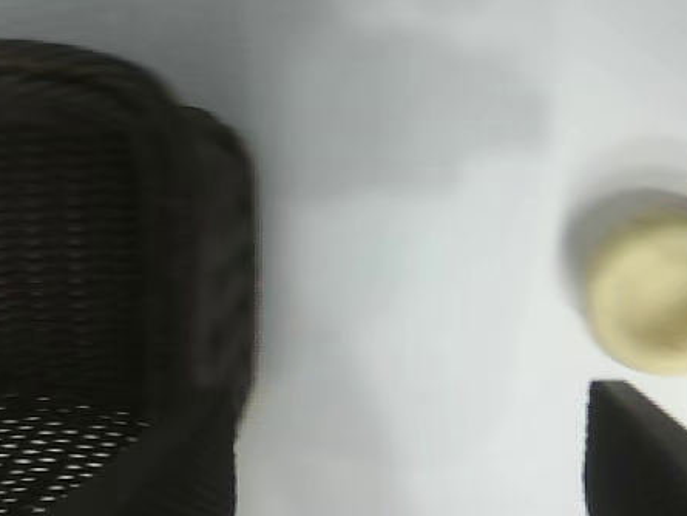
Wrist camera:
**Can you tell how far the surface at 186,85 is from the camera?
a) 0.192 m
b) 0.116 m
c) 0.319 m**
c

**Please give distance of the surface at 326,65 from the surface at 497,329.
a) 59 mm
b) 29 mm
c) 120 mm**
c

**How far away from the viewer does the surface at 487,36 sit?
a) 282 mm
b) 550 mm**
a

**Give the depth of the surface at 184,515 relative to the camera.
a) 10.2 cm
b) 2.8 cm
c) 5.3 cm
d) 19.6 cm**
a

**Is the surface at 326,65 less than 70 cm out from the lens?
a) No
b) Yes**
b

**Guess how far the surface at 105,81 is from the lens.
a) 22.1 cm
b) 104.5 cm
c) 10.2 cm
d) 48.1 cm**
a

